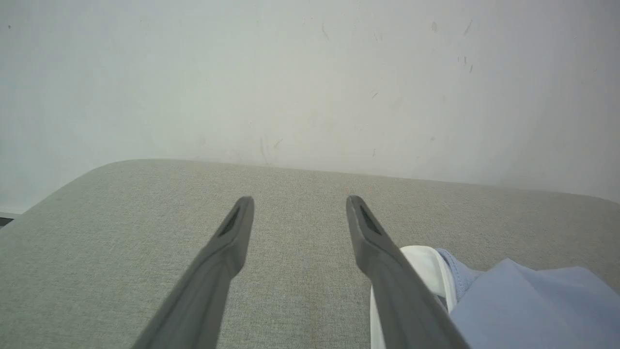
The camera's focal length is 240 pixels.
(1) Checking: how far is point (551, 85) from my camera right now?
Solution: In camera coordinates, point (551, 85) has a depth of 18.5 in.
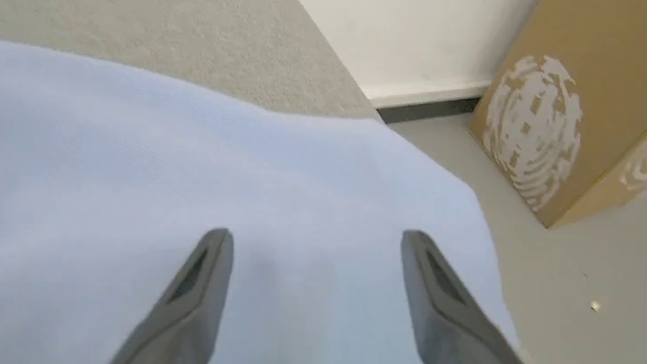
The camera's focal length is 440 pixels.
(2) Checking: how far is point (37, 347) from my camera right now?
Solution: In camera coordinates, point (37, 347) has a depth of 5.5 in.
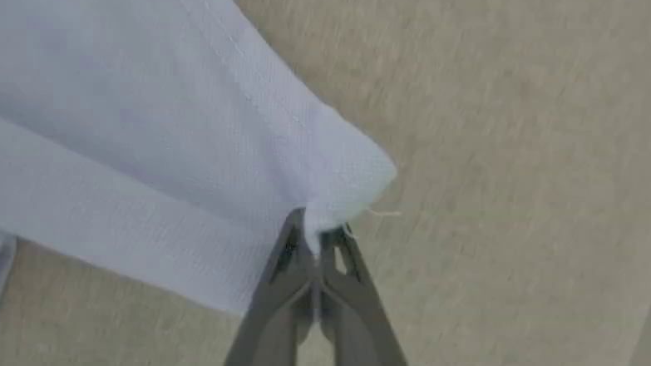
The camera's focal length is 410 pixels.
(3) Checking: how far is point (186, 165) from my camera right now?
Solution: In camera coordinates, point (186, 165) has a depth of 5.1 in.
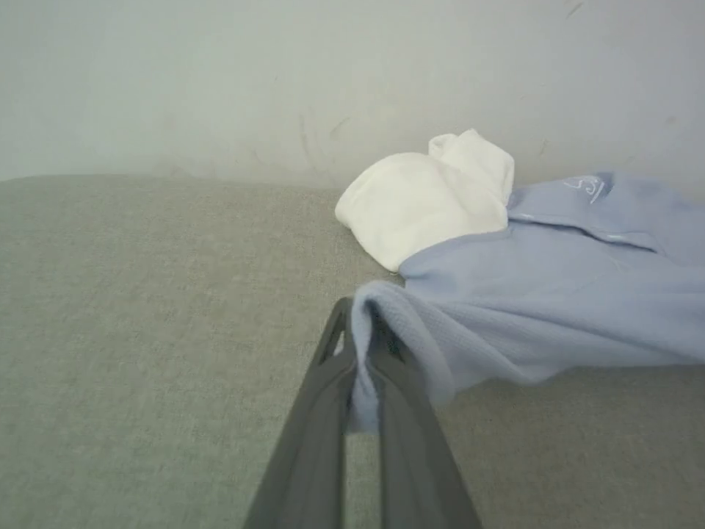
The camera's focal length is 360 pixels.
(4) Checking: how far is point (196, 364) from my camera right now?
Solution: In camera coordinates, point (196, 364) has a depth of 7.3 in.
